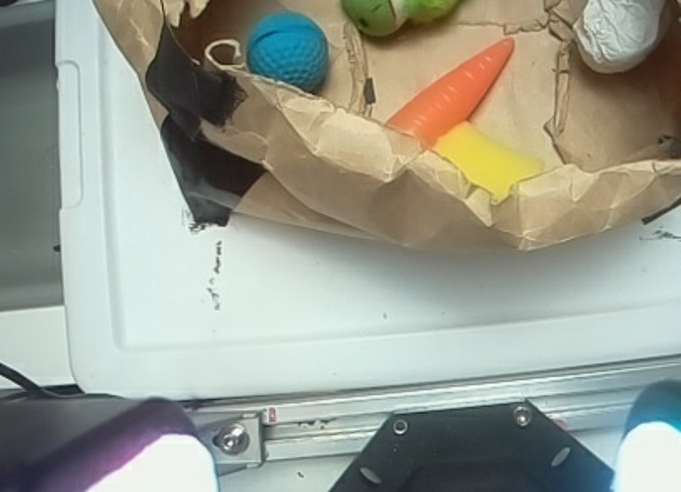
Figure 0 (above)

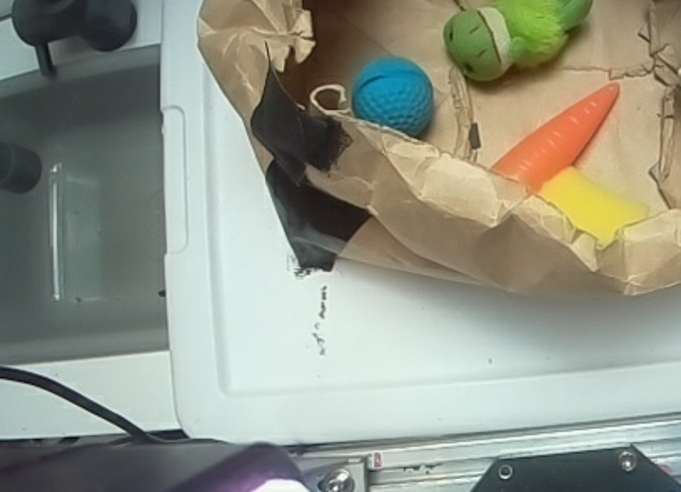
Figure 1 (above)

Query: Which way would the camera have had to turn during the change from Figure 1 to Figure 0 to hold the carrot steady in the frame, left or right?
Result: Left.
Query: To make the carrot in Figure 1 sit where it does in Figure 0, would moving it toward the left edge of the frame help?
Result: Yes.
